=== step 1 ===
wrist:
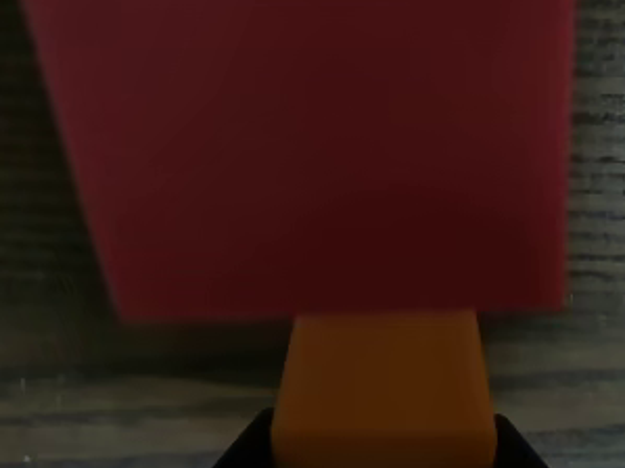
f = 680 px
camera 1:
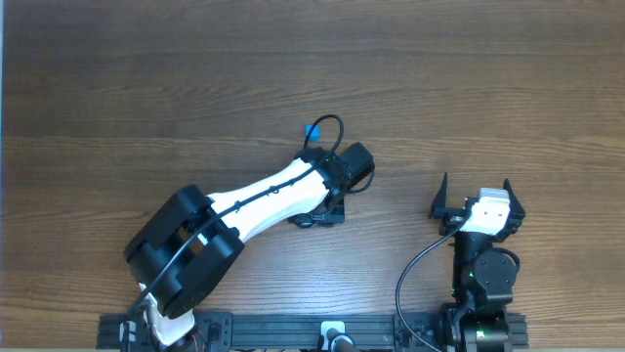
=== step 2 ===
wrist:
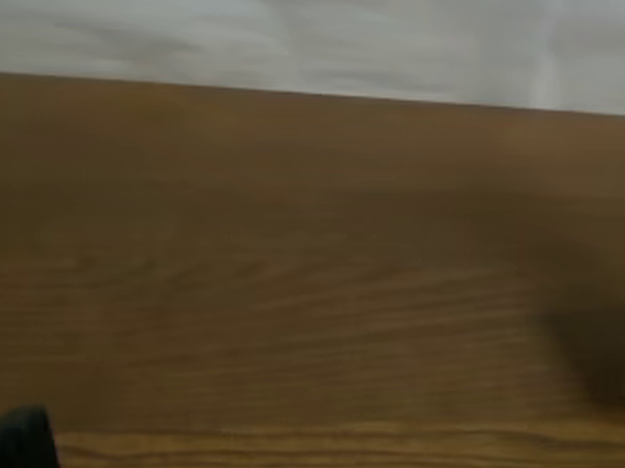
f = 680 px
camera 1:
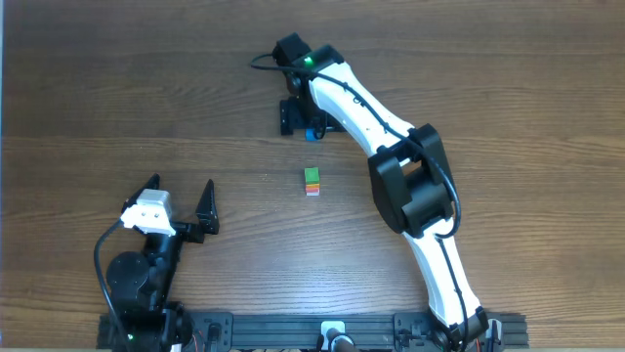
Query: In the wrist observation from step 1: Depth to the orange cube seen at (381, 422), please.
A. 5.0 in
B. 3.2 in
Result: B
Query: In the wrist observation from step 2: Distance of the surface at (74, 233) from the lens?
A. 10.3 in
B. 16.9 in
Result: B
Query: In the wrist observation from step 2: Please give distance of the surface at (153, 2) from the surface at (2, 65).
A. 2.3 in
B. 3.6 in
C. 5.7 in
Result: C
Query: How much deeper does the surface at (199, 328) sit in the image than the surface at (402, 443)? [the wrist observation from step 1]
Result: 1.2 in
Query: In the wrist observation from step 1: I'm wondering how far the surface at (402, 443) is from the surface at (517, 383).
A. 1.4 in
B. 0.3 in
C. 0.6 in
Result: A
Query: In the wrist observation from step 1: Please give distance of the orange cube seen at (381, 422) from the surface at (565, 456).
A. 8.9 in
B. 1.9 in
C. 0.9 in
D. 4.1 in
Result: B
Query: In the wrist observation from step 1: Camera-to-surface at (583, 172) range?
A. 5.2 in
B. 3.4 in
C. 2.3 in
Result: B
